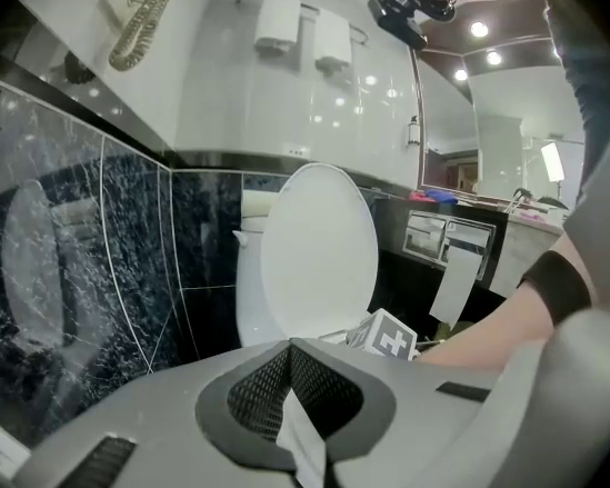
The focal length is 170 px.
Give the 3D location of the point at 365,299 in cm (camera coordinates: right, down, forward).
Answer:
(18.1, 16.4, 47.6)

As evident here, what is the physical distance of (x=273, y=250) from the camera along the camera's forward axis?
14.18 inches

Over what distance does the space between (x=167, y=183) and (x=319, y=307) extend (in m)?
0.554

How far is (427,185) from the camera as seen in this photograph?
2.857 ft

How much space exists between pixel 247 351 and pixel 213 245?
1.693 ft

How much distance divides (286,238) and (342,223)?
0.164 metres

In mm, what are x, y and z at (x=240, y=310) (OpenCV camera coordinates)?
(-190, 198, 452)

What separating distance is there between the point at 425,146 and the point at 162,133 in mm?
1225

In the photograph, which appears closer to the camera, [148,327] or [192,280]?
[148,327]

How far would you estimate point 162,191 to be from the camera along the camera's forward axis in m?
0.357

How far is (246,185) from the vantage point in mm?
518

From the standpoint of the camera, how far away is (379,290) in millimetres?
944

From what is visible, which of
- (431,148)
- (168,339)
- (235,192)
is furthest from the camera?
(431,148)

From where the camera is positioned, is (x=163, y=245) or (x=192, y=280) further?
(x=192, y=280)

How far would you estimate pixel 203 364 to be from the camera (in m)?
0.064

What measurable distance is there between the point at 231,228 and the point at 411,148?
3.319ft

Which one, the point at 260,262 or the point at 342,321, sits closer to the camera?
the point at 260,262

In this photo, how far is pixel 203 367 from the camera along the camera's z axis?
0.061 m

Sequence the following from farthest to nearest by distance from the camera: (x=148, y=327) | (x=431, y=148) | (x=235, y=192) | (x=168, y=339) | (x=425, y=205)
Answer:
(x=431, y=148), (x=425, y=205), (x=235, y=192), (x=168, y=339), (x=148, y=327)

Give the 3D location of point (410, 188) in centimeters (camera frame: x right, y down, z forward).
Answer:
(59.8, -31.8, 86.5)

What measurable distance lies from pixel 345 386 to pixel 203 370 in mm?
66

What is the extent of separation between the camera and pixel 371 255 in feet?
1.592

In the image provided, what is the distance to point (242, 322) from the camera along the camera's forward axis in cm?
43.4
